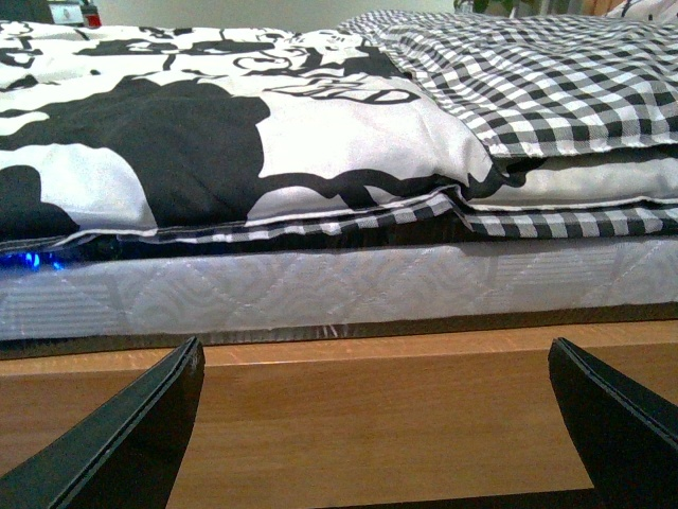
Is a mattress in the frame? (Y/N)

Y

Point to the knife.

This photo doesn't show any knife.

